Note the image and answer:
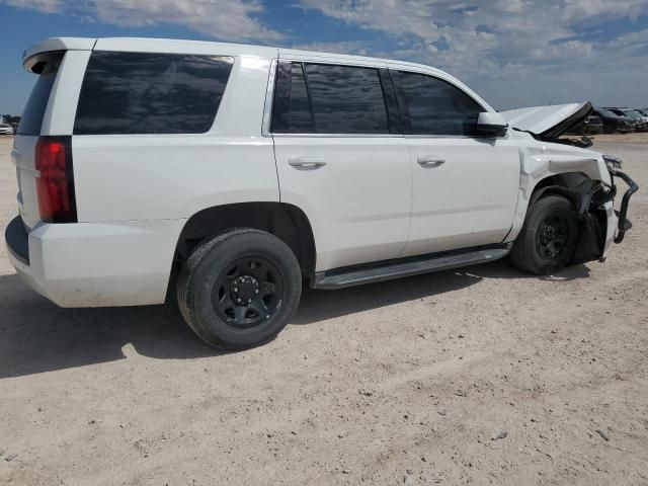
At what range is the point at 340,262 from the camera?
4133 mm

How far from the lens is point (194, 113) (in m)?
3.42

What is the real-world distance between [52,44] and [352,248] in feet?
7.69

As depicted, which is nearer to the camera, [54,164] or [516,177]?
[54,164]

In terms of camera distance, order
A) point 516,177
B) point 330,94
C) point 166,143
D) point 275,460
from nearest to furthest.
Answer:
1. point 275,460
2. point 166,143
3. point 330,94
4. point 516,177

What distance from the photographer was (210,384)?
10.9ft

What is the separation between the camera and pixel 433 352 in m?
3.77

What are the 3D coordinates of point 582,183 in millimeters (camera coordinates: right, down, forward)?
(2585, -592, 5500)

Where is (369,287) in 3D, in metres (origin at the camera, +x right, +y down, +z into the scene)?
(0.42, 0.41, 5.14)

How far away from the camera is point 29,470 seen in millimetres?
2537

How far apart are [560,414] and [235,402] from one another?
5.88 ft

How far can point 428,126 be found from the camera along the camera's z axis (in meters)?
4.46

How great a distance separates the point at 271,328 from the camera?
3787 mm

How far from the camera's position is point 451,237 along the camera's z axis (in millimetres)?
4625

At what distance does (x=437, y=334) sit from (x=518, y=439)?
4.43ft

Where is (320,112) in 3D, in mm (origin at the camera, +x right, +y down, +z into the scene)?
(-25, -923, 3906)

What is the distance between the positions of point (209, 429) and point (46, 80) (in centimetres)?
234

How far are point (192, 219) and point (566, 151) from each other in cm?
360

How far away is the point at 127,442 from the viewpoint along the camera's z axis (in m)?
2.74

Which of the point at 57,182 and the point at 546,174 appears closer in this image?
the point at 57,182

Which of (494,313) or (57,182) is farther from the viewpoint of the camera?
(494,313)

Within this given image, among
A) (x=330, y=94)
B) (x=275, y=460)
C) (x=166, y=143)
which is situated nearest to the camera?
(x=275, y=460)

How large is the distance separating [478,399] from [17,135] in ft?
11.1
